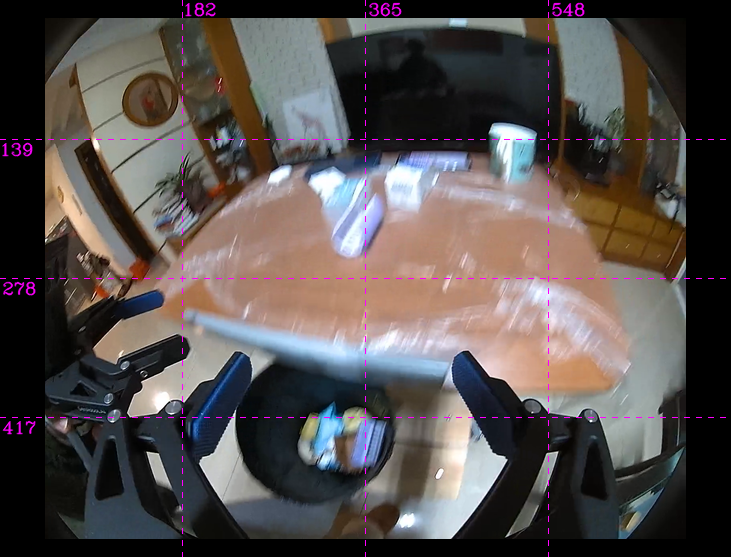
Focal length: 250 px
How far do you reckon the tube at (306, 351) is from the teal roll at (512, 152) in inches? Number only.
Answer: 16.7
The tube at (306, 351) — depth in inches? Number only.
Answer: 7.8
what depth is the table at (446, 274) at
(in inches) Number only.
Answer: 9.6
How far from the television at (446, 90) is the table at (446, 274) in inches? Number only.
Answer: 48.6
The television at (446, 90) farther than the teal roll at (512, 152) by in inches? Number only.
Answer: 22.9
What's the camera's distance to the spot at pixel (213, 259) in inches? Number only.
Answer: 14.7
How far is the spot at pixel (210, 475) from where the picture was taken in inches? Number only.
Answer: 30.2
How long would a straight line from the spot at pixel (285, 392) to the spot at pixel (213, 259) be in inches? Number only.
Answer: 10.5
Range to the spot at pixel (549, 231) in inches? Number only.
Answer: 10.0
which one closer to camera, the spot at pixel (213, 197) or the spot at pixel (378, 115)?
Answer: spot at pixel (378, 115)
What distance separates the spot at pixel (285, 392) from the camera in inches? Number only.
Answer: 16.1
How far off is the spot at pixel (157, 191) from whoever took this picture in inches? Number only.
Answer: 52.1
